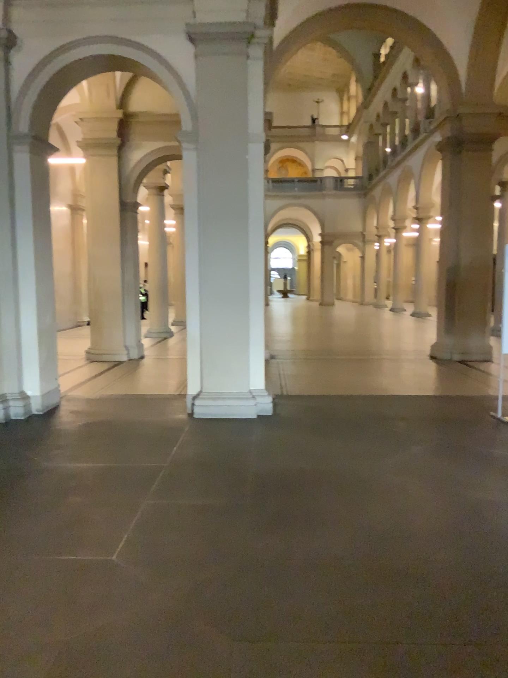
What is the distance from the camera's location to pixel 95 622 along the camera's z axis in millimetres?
2521

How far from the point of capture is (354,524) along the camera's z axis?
351cm

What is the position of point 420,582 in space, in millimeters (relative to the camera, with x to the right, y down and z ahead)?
(852, 1274, 2842)

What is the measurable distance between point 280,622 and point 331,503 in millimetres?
1392

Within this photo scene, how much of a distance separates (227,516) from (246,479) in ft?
2.27

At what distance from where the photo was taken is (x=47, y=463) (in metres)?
4.65

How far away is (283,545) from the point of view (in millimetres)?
3232

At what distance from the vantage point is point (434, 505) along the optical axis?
379 cm

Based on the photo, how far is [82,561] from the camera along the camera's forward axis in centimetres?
306

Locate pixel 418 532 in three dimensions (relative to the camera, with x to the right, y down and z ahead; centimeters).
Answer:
(100, 122, 339)

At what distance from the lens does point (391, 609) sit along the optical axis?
2625 mm

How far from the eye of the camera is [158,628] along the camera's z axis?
2.48 m

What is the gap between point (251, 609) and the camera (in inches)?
103

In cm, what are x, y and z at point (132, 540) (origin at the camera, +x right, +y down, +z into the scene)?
(-71, 123, 331)
